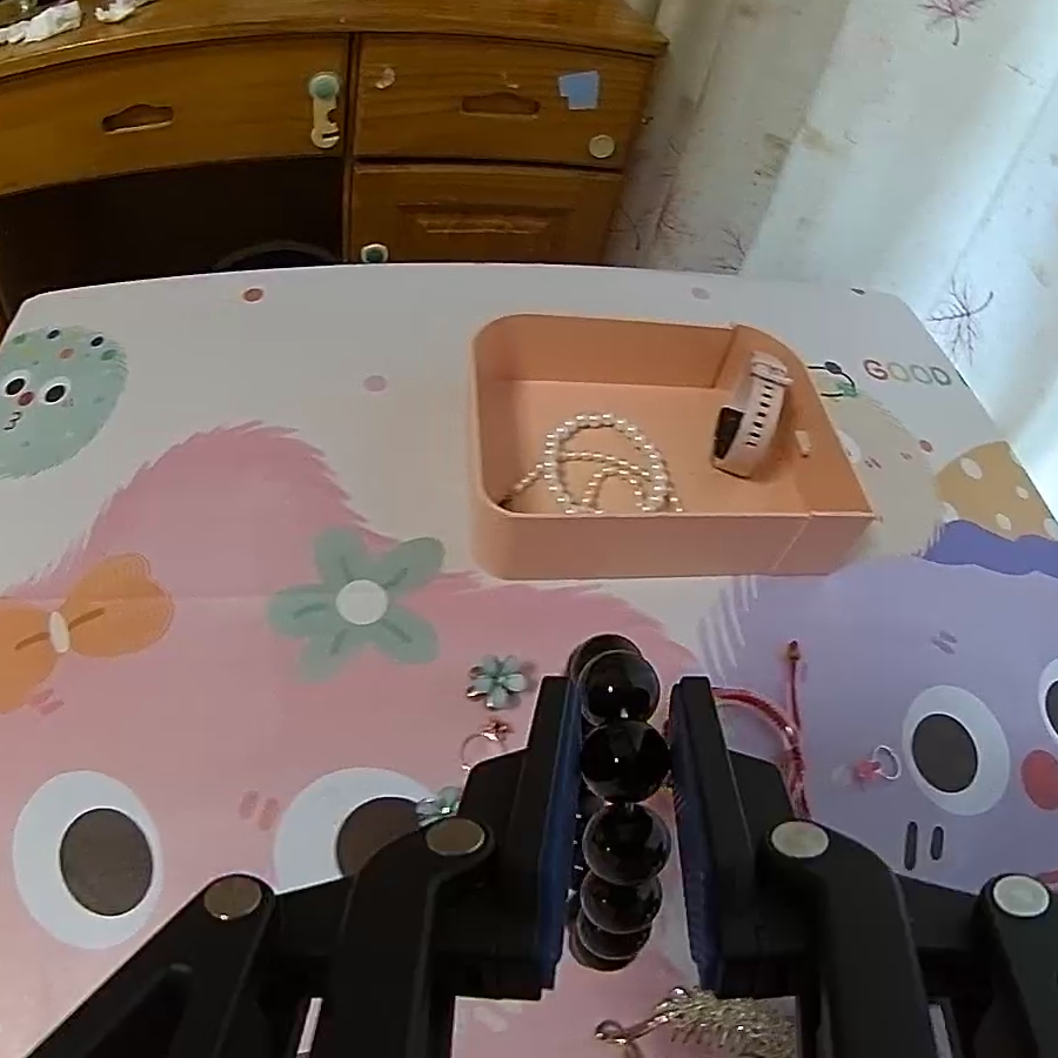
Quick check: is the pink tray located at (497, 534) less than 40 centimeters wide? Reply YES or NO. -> YES.
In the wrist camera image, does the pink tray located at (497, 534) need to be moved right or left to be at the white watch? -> right
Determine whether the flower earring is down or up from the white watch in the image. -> down
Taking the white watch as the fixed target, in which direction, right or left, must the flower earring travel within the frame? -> right
